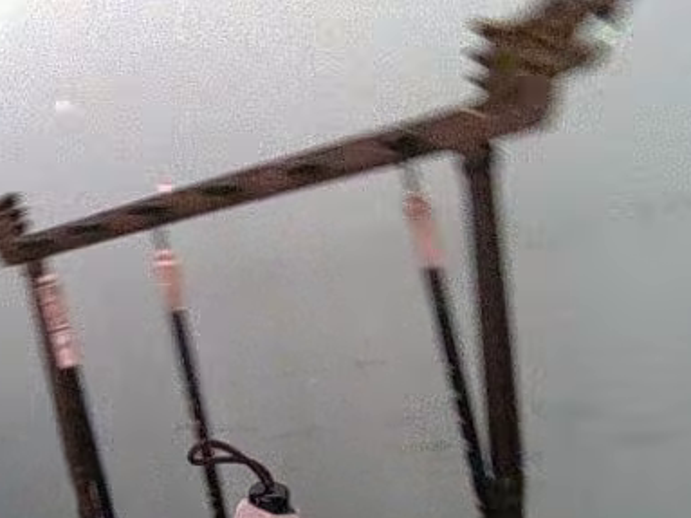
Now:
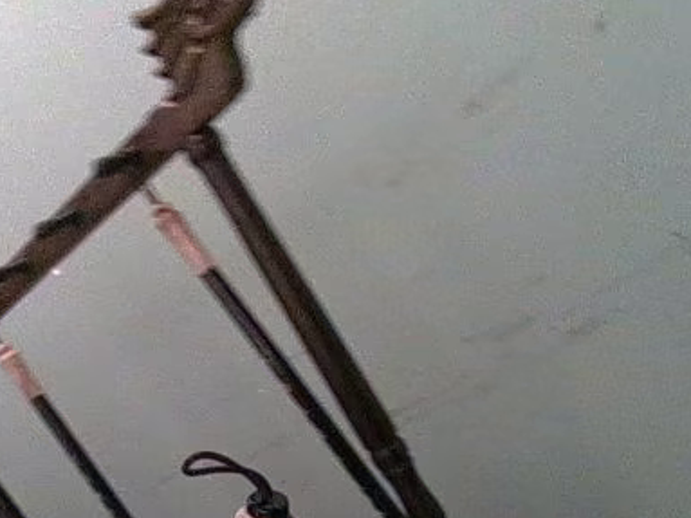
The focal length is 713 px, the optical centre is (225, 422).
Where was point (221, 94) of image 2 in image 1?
[522, 121]
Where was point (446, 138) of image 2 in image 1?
[605, 229]
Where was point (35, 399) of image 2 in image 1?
[174, 313]
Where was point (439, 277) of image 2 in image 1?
[538, 344]
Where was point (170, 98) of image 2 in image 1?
[474, 105]
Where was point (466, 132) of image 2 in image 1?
[625, 232]
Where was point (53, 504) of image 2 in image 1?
[50, 410]
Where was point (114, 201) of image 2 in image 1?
[360, 168]
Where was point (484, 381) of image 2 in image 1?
[534, 449]
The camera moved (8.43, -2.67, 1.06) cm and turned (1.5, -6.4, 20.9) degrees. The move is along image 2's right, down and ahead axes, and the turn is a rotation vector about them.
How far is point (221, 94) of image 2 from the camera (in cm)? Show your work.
Match in image 1: (522, 121)
Lens distortion: small
With the camera's turn undone = (522, 121) rotated by (-1.5, 6.4, -20.9) degrees = (483, 26)
Disparity in x = 483 - 221 = 262 px
Pixels from centre = 483 - 225 = 258 px
Depth = (focal length * move right - pixels from centre * move ahead) / disparity = (713 * 8.43 - 258 * 1.06) / 262 = (6010.59 - 273.48) / 262 = 5737.11 / 262 = 21.9 cm
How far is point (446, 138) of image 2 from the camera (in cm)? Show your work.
Match in image 1: (605, 229)
Lens distortion: small
With the camera's turn undone = (605, 229) rotated by (-1.5, 6.4, -20.9) degrees = (609, 93)
Disparity in x = 609 - 446 = 163 px
Pixels from centre = 609 - 225 = 384 px
Depth = (focal length * move right - pixels from centre * move ahead) / disparity = (713 * 8.43 - 384 * 1.06) / 163 = (6010.59 - 407.04) / 163 = 5603.55 / 163 = 34.4 cm
